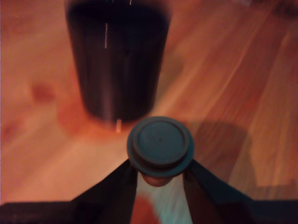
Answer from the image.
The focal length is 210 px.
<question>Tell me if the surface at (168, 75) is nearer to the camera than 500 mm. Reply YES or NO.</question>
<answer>YES.</answer>
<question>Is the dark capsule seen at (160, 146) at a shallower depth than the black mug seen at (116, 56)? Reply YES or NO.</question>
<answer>YES.</answer>
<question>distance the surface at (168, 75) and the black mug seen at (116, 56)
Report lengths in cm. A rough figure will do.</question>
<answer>It's about 14 cm.</answer>
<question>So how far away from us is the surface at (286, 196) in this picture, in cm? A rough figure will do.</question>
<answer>19 cm from the camera.</answer>
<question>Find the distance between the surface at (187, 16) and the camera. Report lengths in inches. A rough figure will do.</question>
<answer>About 16 in from the camera.</answer>
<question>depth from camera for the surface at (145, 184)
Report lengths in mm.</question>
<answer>The surface at (145, 184) sits about 183 mm away.</answer>
